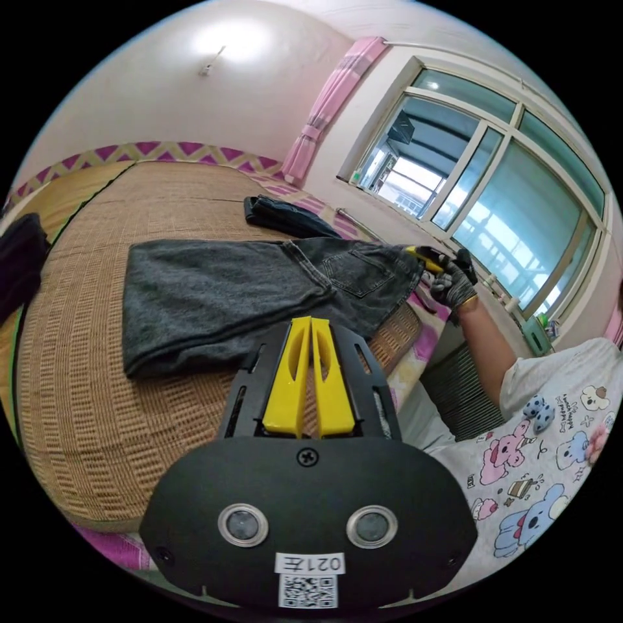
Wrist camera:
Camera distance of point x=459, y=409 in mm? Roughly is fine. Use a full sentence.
The distance between the lens and point x=459, y=409 is 715 mm.

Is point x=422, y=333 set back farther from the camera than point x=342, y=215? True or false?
False

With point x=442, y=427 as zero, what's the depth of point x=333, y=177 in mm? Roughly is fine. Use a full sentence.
Seen from the camera, point x=333, y=177 lies further off than point x=442, y=427 by about 955 mm.

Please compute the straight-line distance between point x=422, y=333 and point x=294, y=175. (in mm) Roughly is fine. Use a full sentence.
From point x=422, y=333 to point x=294, y=175 it is 1880 mm.

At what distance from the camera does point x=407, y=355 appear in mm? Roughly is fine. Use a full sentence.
As far as I can tell, point x=407, y=355 is 353 mm from the camera.

